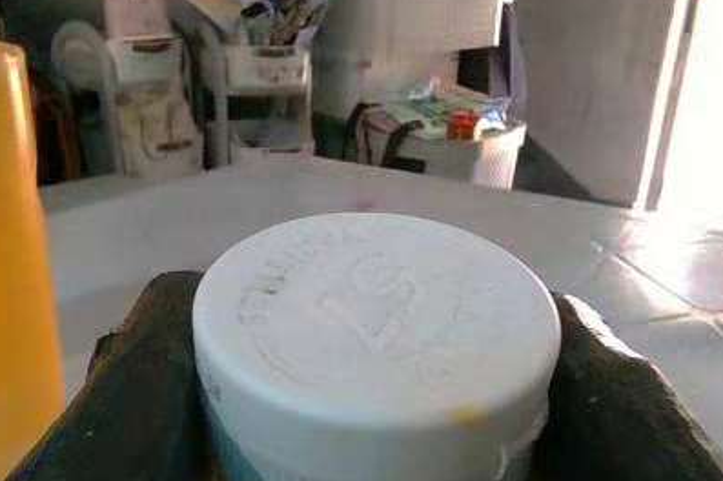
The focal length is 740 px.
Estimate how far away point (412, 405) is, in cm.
6.2
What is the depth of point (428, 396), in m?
0.06
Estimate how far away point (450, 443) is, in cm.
6.2
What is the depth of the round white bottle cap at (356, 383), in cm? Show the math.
Real size: about 3.2 cm
Edges: (203, 383), (547, 383)
Size in pixels = 547 - 203 = 344 px
Distance = focal length * real size / size in pixels = 740 * 3.2 / 344 = 6.9 cm
